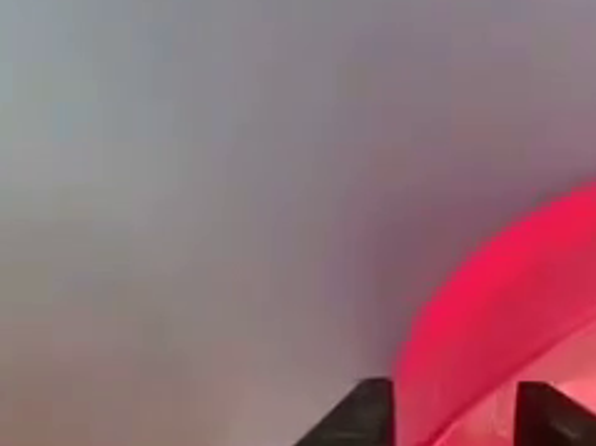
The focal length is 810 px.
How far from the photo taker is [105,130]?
0.390 ft

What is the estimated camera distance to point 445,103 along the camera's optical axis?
0.122m

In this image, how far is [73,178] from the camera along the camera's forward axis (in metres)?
0.122

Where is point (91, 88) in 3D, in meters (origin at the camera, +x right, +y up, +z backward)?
(-0.028, 0.018, -0.116)

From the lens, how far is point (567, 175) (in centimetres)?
13.1

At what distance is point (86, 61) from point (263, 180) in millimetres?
30

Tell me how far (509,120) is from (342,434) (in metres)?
0.062

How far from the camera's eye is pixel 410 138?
0.125 m

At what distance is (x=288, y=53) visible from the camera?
0.381 feet

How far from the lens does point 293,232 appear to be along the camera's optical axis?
0.131m

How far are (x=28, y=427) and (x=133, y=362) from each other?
23 mm

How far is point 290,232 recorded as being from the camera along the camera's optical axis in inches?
5.16

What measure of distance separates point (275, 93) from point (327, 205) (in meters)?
0.021

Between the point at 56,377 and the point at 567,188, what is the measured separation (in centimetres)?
9.2

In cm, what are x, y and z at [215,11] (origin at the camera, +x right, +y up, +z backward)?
(-1.1, 2.8, -11.2)

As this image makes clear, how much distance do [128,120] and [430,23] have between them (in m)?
0.045

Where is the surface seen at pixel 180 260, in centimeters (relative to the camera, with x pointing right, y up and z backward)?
(-1.8, -0.6, -13.1)

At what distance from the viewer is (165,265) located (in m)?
0.131
